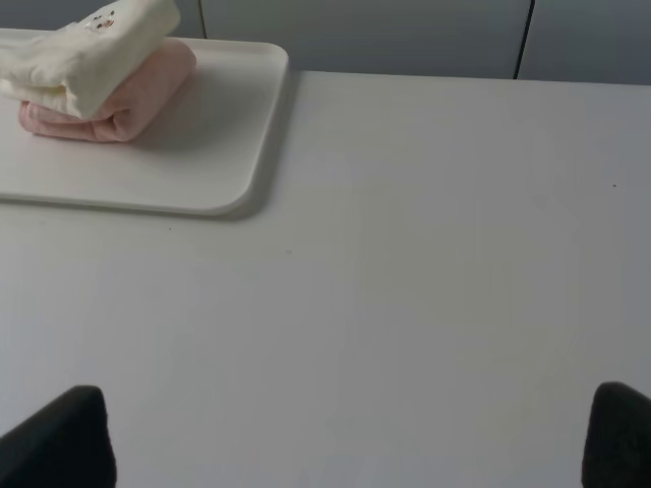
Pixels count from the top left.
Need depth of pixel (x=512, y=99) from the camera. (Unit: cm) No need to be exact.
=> Around 59 cm.
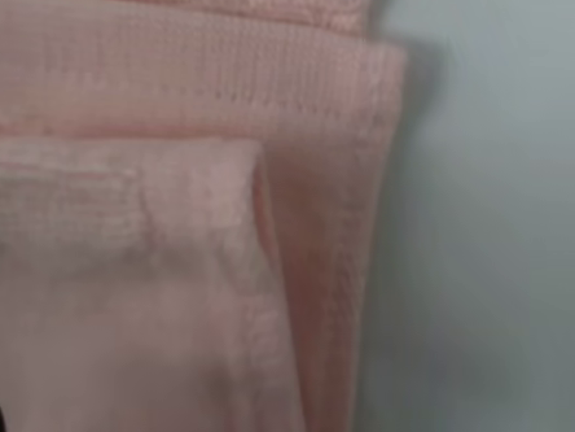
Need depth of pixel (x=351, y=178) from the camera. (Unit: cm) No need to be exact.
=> Around 14 cm.
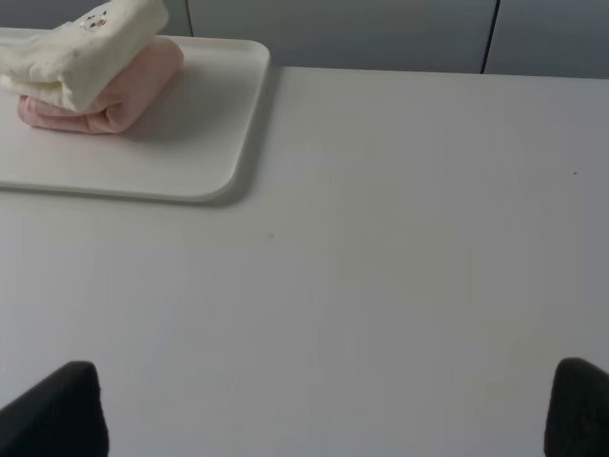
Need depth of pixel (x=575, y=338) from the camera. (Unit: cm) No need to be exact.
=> Around 42 cm.
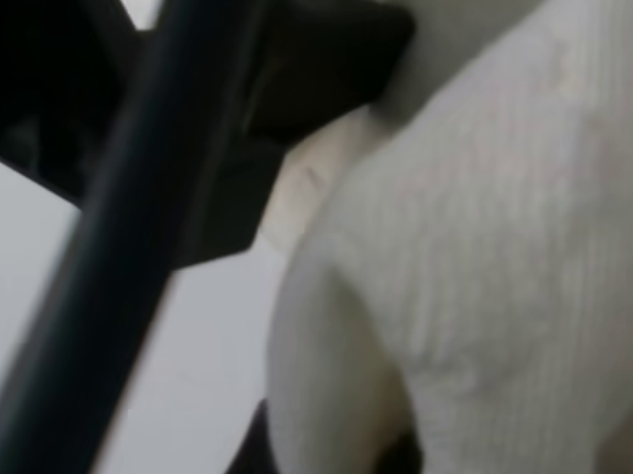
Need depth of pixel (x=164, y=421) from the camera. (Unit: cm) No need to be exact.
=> Around 27 cm.
